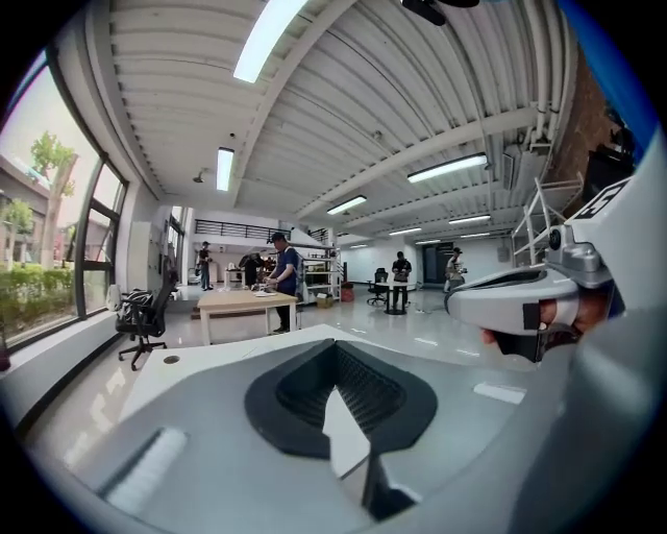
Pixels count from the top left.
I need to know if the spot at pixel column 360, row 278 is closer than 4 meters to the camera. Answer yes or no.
No.
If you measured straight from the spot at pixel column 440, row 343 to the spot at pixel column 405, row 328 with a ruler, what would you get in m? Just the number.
0.78
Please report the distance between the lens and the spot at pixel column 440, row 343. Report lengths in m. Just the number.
1.96
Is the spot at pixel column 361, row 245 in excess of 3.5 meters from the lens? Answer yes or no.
Yes.
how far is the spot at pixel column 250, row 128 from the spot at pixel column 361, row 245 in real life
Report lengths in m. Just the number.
5.08
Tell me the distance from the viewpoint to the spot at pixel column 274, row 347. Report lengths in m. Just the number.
0.55
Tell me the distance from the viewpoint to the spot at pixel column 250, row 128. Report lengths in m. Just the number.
1.53
